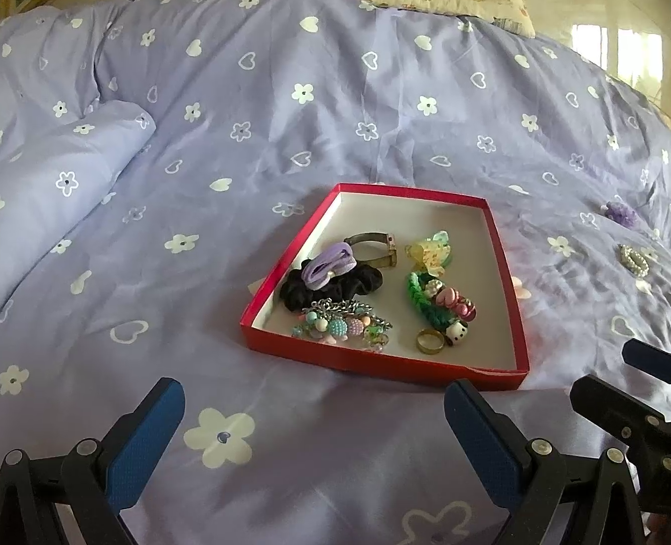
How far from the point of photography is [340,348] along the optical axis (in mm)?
200

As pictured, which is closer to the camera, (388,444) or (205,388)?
(388,444)

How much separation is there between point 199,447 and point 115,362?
0.12m

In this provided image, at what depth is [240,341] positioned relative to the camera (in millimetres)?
230

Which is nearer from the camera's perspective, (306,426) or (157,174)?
(306,426)

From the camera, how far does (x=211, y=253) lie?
32.9 centimetres

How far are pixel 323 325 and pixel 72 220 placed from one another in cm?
46.8

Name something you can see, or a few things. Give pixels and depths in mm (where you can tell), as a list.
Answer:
- gold ring (430, 340)
- folded purple duvet (18, 187)
- red box lid (501, 264): 283 mm
- black scrunchie (358, 281): 268 mm
- pearl bracelet (634, 259)
- beaded bracelet (344, 326)

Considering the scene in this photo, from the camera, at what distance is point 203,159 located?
20.18 inches

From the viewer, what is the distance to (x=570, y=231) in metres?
0.36

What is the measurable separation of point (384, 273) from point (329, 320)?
9.6 centimetres

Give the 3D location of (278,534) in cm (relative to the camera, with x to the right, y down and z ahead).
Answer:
(-2.5, 12.7, 10.9)

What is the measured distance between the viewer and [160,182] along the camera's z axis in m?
0.48

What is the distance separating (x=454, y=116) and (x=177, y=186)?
543mm

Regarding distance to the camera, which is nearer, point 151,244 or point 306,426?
point 306,426

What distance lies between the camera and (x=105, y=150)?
1.395 ft

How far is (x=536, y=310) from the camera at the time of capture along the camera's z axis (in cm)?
24.7

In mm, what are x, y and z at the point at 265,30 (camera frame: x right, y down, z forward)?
(-125, -479, 459)
